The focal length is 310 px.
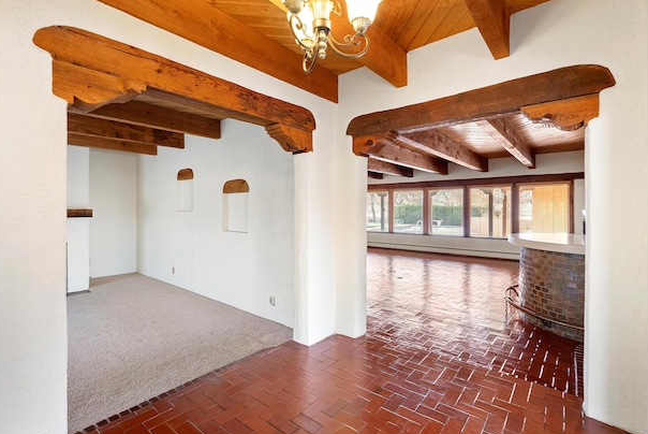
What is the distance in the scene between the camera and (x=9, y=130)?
1.53 meters

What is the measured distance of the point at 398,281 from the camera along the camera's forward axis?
6017 millimetres

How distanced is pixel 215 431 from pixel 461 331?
108 inches

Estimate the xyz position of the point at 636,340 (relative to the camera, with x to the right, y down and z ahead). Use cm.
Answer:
(195, 76, 192)

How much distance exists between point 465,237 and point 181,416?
28.2 ft

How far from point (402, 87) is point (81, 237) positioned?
586 centimetres

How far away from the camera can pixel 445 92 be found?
2.68 m

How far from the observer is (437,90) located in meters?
2.73

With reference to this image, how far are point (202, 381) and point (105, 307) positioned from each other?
2.95 m

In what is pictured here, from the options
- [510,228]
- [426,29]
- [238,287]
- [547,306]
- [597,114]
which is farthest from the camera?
[510,228]

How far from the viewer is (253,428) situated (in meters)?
2.06

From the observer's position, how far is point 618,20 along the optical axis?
1.94 m

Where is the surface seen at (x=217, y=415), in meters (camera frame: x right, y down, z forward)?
(-0.74, 1.37, 2.19)

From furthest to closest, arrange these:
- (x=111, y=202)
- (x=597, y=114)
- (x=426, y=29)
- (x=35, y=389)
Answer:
(x=111, y=202)
(x=426, y=29)
(x=597, y=114)
(x=35, y=389)

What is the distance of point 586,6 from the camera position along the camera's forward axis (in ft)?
6.70

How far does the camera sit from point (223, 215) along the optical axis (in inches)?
187

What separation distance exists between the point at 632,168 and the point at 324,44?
2.04 meters

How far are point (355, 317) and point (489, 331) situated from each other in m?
1.58

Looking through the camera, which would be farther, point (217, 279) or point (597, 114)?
point (217, 279)

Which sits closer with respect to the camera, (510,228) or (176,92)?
(176,92)

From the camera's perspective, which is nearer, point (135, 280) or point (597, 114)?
point (597, 114)

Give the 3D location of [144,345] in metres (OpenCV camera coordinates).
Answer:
(-1.89, 1.35, 3.35)

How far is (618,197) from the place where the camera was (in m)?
1.96
